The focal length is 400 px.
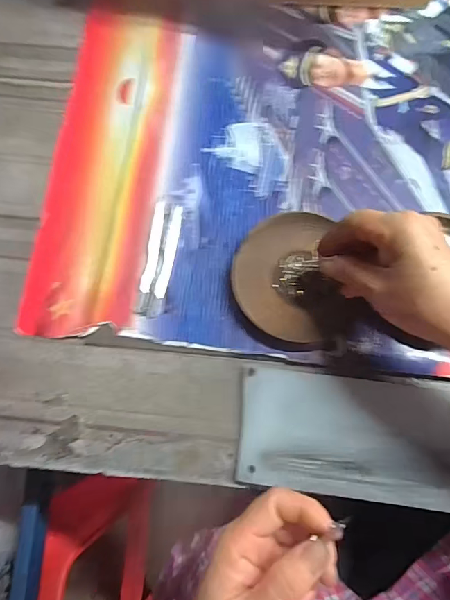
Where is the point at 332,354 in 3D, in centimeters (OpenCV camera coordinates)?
(9.3, 4.7, 33.4)

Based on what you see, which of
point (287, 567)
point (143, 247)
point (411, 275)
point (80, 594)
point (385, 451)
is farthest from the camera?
point (80, 594)

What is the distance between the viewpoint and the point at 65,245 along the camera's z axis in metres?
0.38

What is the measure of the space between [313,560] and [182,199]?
0.31m

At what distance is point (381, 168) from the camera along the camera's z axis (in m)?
0.38

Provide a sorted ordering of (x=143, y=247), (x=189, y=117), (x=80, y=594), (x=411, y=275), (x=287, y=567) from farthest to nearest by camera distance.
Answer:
(x=80, y=594) → (x=189, y=117) → (x=143, y=247) → (x=411, y=275) → (x=287, y=567)

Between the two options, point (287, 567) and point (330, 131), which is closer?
point (287, 567)

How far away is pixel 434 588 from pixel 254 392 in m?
0.26

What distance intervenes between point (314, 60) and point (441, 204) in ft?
0.65

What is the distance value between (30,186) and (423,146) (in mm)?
386

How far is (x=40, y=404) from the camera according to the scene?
0.34 m

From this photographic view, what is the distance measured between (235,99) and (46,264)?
0.803 feet

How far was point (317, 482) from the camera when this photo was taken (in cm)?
30.4

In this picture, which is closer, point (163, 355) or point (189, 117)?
point (163, 355)

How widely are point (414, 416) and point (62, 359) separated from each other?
302mm

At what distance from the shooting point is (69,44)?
43.6 centimetres

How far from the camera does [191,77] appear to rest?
1.373 feet

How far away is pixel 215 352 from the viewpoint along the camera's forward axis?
0.34 metres

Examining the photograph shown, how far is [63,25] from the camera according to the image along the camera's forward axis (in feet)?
1.45

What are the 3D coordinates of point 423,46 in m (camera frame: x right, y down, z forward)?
(0.205, -0.258, 0.407)

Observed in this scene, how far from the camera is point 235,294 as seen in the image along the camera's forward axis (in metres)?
0.34

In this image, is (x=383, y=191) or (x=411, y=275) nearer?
(x=411, y=275)

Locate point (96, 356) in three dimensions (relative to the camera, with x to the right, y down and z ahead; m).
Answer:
(-0.110, 0.050, 0.348)
